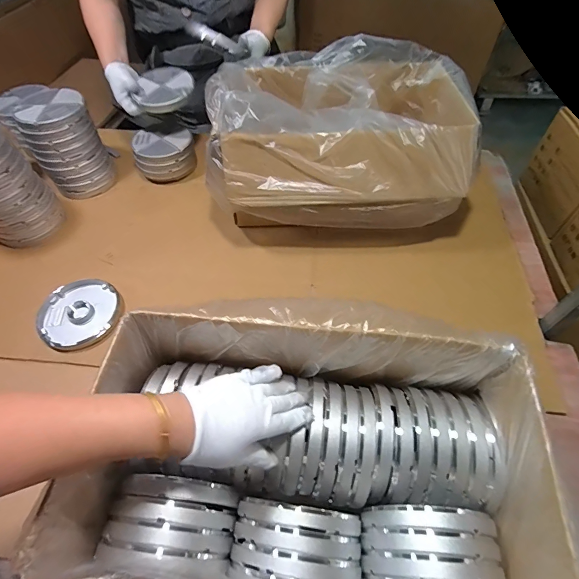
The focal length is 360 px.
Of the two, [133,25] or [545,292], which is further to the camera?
[133,25]

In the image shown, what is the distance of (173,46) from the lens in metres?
0.861

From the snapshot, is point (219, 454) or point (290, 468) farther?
point (290, 468)

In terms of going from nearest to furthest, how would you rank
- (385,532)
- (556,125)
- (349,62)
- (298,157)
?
(385,532) → (298,157) → (349,62) → (556,125)

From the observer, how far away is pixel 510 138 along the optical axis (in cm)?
182.7

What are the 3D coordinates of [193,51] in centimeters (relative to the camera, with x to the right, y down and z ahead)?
(-22.8, -56.9, 85.6)

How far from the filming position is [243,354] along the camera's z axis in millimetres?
461

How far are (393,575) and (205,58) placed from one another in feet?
3.370

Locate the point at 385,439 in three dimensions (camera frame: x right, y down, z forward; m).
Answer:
(0.108, 0.168, 0.401)

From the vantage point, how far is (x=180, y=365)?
46.4cm

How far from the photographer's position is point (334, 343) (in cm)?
40.3

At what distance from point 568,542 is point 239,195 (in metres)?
0.579

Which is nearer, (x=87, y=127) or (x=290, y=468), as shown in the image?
(x=290, y=468)

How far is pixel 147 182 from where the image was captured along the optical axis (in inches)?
33.66

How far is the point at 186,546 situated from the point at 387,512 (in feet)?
0.685

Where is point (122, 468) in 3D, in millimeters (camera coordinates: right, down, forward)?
(-183, 196, 394)

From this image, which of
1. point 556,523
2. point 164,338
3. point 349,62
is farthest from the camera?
point 349,62

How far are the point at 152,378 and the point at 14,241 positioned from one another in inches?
20.38

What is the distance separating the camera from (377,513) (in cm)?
38.6

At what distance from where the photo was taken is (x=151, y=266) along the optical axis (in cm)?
76.0

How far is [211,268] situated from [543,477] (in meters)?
0.618

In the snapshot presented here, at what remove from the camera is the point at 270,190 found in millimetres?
609

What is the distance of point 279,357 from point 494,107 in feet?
6.751
